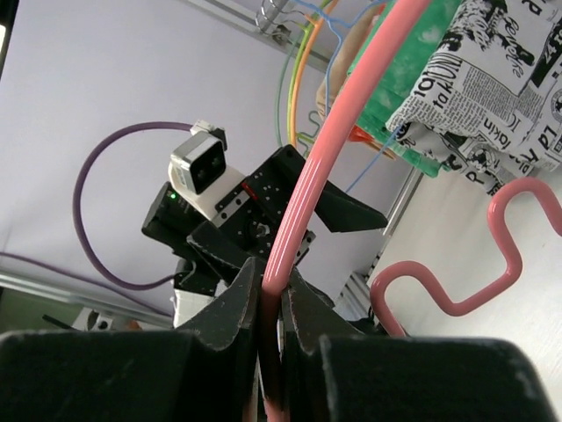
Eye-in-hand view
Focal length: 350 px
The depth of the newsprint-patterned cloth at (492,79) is 44.0 cm.
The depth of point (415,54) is 49.0 cm.
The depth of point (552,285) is 48.3 cm.
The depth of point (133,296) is 88.1 cm.
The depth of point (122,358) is 3.2 cm.
